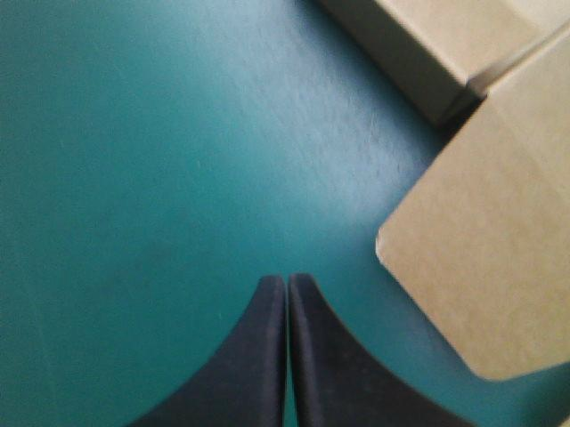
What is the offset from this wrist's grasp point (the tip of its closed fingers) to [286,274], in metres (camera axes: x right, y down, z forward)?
(0.002, 0.030, 0.204)

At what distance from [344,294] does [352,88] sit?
151mm

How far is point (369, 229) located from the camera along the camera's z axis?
0.32 metres

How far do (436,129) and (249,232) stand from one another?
0.15m

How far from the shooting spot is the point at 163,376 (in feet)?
1.09

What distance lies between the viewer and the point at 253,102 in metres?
0.34

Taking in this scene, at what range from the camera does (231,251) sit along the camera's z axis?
1.094 ft

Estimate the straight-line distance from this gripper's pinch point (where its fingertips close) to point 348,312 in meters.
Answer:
0.21

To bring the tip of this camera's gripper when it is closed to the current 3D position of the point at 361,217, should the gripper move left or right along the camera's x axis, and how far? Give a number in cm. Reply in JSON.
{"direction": "right", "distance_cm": 5.6}

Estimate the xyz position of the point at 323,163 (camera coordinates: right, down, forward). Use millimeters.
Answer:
(31, -21, 327)

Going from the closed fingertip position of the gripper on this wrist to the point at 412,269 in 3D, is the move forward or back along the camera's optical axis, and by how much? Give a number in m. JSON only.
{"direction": "forward", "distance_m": 0.159}

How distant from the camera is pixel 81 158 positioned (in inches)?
14.34

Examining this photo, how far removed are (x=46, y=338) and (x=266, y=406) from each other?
358 mm

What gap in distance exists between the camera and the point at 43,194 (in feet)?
1.21

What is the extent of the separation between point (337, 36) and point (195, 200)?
0.17m

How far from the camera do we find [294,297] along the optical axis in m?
0.10

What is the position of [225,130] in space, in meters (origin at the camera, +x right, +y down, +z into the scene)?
(-0.043, -0.048, 0.344)

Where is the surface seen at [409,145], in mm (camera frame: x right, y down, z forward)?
(92, -33, 317)

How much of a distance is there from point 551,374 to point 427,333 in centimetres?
8.0

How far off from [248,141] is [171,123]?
2.61 inches

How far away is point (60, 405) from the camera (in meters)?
0.35

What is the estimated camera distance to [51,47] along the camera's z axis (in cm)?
37.9
